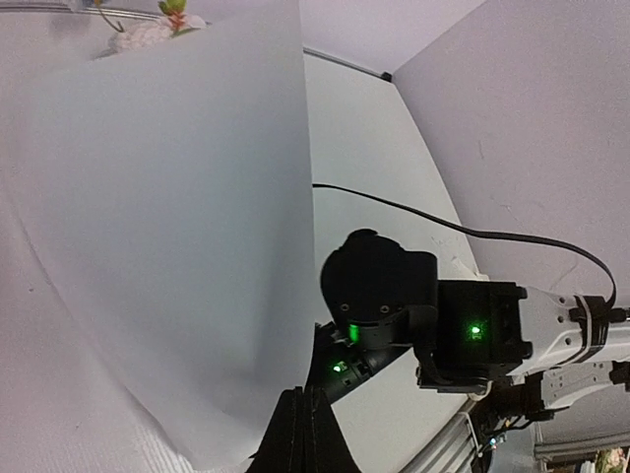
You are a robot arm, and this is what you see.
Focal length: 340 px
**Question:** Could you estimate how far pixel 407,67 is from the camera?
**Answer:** Around 79.1 cm.

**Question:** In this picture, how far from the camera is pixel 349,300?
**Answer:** 18.3 cm from the camera.

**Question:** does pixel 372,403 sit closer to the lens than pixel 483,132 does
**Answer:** yes

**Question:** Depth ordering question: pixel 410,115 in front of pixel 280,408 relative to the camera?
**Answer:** no

